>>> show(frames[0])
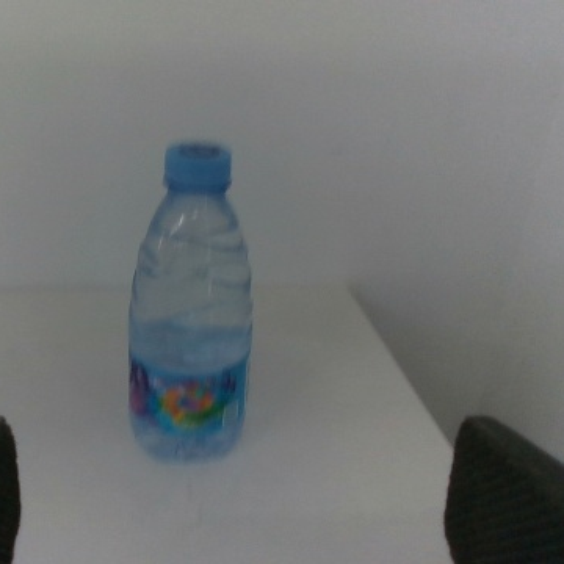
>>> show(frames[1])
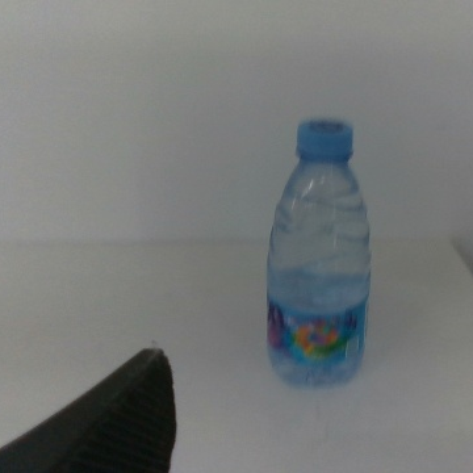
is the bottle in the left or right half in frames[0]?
Left.

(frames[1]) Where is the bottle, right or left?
Right.

